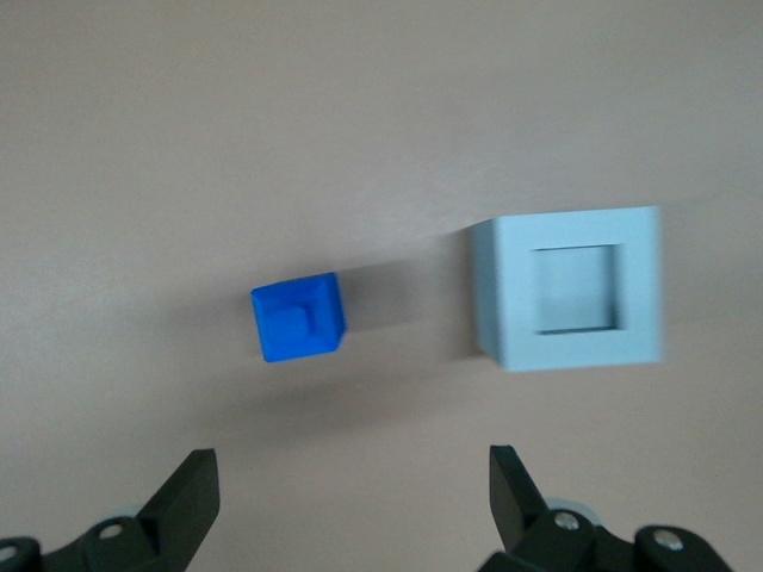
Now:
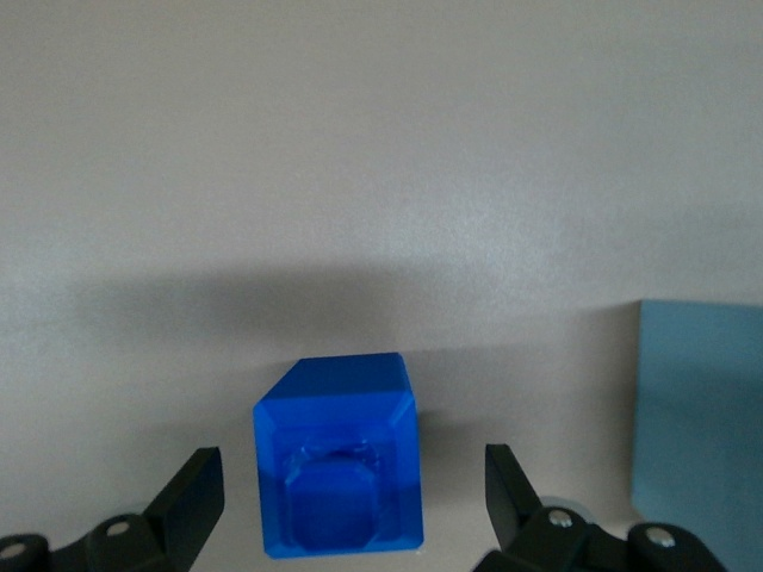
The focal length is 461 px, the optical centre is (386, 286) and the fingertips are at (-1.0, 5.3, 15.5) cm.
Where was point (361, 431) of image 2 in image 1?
[301, 295]
